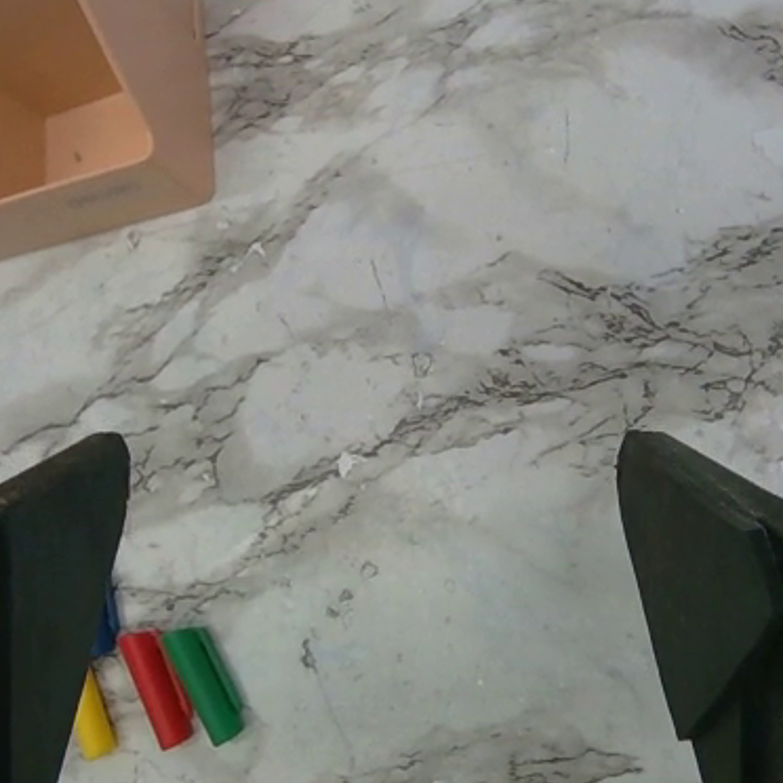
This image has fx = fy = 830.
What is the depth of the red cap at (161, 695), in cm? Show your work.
Actual size ≈ 4.1 cm
Opposite edges: (135, 631), (182, 744)
Apparent size = sqrt((182 - 135)^2 + (744 - 631)^2) = 122 px
Distance from the camera = focal length * actual size / apparent size = 830 * 4.1 / 122 = 27.9 cm
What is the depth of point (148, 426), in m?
0.32
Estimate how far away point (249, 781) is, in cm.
27.7
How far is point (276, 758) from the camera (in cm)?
27.6
